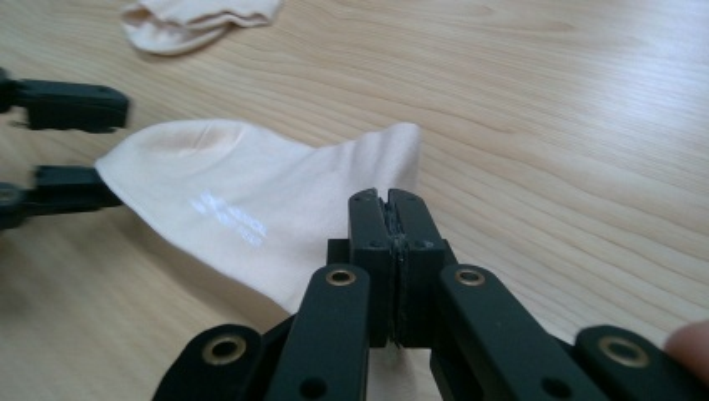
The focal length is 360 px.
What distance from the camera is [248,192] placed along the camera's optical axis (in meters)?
0.150

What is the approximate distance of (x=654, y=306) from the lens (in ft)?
0.421

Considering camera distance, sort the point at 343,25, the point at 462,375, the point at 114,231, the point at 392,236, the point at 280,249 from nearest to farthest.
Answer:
the point at 462,375, the point at 392,236, the point at 280,249, the point at 114,231, the point at 343,25

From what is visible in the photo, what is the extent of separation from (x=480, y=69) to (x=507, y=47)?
25mm

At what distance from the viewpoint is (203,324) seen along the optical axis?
14.5cm

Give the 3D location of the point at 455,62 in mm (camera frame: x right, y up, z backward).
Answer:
(59, 80, -210)

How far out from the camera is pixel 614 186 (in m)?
0.155

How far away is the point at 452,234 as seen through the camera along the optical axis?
153 mm

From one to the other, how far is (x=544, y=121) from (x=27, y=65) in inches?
13.82

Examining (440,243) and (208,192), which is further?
(208,192)

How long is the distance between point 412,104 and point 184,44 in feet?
0.535

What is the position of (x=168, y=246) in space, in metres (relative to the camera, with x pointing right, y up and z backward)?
(-0.086, -0.021, -0.167)

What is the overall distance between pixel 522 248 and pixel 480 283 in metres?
0.089

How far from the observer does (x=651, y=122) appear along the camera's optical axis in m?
0.171

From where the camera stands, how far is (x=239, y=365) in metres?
0.053

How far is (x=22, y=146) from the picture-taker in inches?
8.57

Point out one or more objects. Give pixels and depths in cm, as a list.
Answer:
- cloth [251, 201]: 14.3 cm

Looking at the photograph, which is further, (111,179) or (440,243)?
(111,179)
